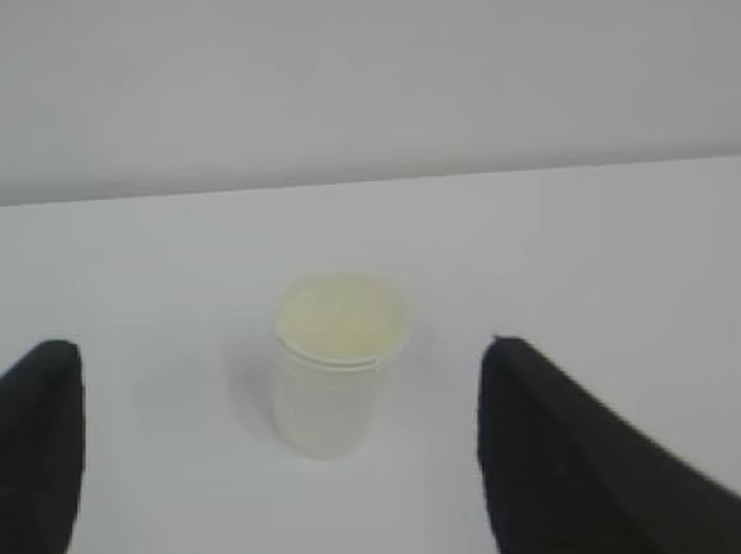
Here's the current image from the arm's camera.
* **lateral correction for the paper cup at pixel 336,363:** 0.03 meters right.
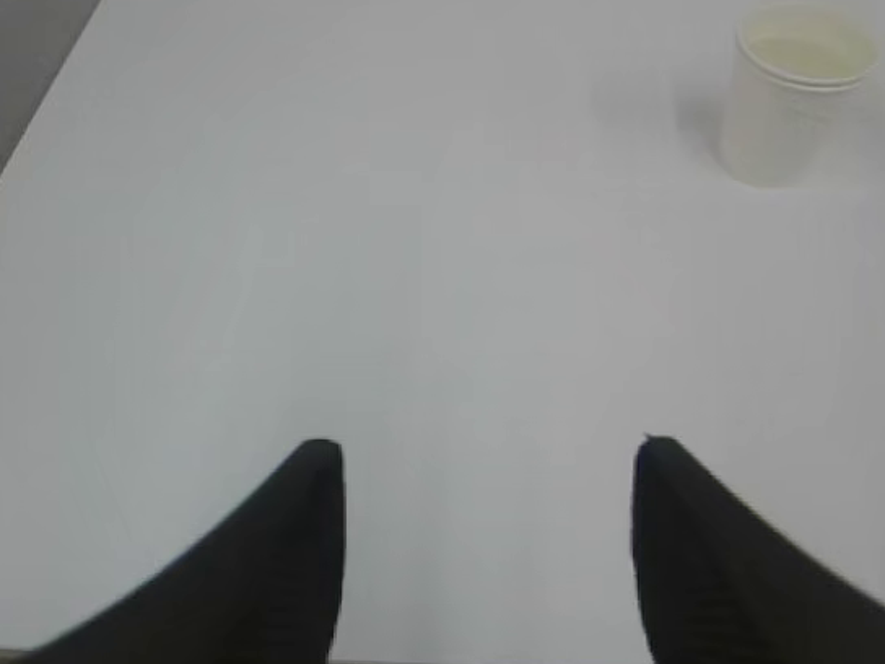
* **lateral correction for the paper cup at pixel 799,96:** 0.16 meters right.
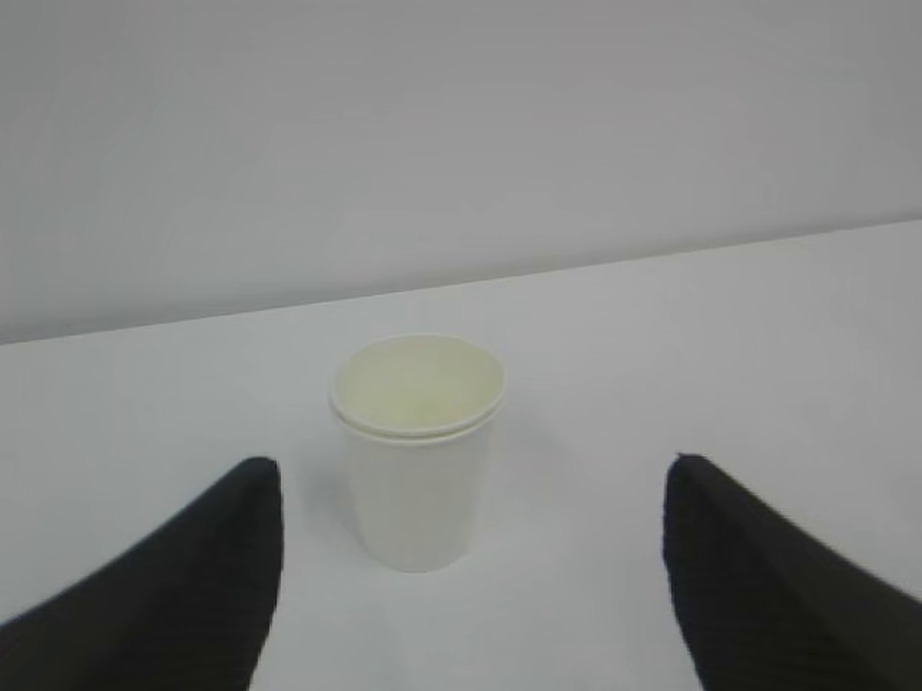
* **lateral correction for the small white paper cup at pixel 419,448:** 0.02 meters left.
